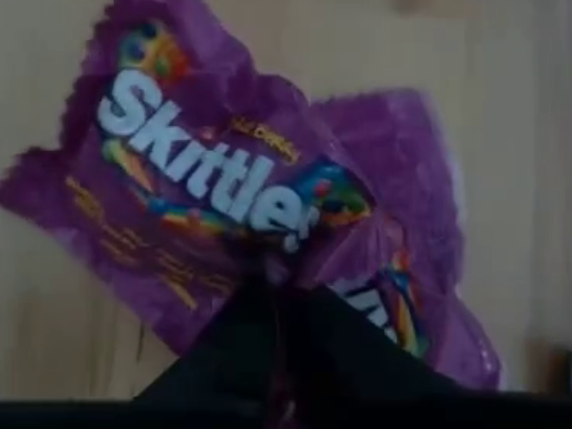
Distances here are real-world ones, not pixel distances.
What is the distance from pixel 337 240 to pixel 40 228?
70 mm

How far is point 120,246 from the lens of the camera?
11.2cm

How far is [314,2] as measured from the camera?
0.448 feet

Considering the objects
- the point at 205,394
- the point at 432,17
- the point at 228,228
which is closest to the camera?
the point at 205,394

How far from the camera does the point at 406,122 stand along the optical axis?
0.439 feet

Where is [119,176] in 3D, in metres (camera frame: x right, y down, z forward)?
(-0.038, -0.009, 0.110)

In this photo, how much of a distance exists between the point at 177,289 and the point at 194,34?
61 millimetres

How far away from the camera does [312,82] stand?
134 millimetres

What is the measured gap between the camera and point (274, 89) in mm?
116

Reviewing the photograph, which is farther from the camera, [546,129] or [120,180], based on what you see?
[546,129]

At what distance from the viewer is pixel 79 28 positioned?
0.12 meters

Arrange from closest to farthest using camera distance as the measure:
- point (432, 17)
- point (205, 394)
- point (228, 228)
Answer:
point (205, 394)
point (228, 228)
point (432, 17)

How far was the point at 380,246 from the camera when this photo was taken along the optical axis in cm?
11.4

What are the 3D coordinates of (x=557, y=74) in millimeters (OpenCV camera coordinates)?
(76, -40, 153)

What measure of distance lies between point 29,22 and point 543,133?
141 millimetres

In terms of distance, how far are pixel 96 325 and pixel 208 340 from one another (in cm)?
5.4

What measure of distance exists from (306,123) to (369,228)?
1.07 inches

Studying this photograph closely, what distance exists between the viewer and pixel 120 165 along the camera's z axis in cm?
11.0

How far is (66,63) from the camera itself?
4.68 inches

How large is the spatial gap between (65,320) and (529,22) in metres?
0.15

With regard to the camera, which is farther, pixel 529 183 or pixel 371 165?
pixel 529 183

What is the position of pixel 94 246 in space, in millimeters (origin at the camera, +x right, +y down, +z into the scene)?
(-45, 8, 113)

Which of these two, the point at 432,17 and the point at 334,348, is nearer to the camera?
the point at 334,348
